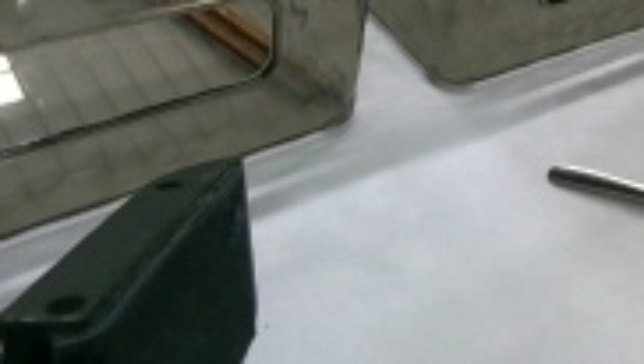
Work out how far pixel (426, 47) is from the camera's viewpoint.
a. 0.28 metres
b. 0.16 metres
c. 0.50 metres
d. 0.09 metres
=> a
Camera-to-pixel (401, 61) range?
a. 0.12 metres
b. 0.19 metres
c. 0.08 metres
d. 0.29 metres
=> d
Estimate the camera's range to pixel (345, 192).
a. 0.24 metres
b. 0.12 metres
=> a
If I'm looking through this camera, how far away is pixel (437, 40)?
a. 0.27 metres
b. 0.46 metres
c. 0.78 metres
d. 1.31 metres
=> a
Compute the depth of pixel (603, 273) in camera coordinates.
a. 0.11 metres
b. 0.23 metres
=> b
